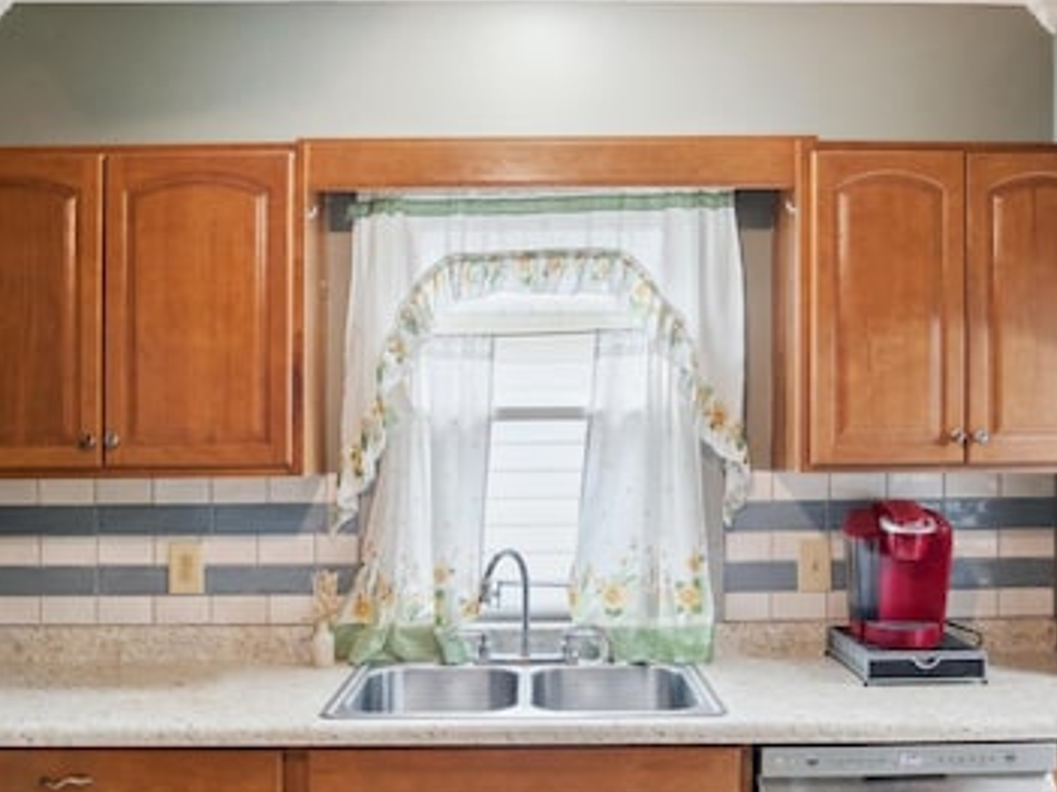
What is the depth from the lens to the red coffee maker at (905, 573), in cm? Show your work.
Opposite edges: (898, 498), (898, 650)
True size across the view ≈ 37.1 cm
Size in pixels = 650 - 498 = 152 px
Focal length ≈ 990 px
Depth = focal length * true size / size in pixels = 990 * 37.1 / 152 = 241.6 cm
